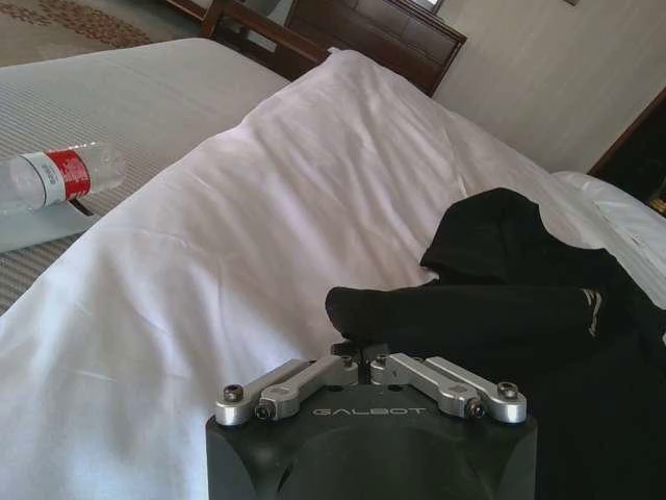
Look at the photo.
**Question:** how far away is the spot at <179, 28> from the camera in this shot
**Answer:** Around 295.7 cm.

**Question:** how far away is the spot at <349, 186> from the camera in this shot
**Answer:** Around 54.7 cm.

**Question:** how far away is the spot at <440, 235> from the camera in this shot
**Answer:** Around 54.2 cm.

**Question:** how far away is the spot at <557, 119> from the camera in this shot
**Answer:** Around 332.6 cm.

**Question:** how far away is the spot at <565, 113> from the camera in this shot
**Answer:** Around 329.5 cm.

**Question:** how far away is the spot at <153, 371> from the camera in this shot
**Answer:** Around 21.3 cm.

